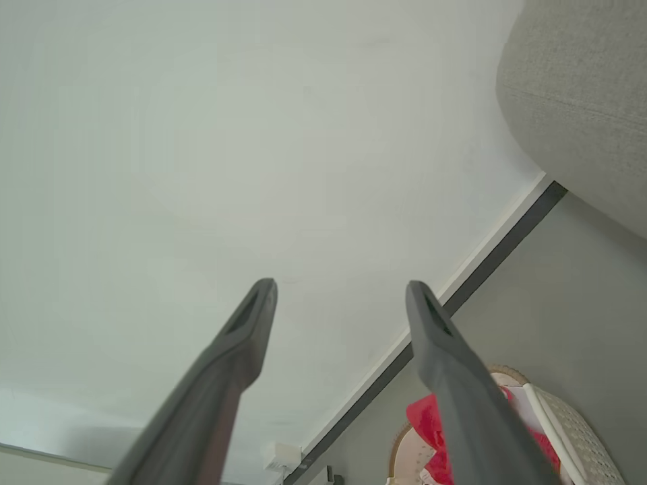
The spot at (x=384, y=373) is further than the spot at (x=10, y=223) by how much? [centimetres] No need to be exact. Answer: 24 cm behind.
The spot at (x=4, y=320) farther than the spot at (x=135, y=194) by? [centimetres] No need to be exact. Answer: My estimate is 12 cm.
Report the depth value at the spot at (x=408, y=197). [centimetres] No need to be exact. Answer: Roughly 58 cm from the viewpoint.
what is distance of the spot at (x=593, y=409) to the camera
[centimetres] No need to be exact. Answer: Estimated at 40 cm.
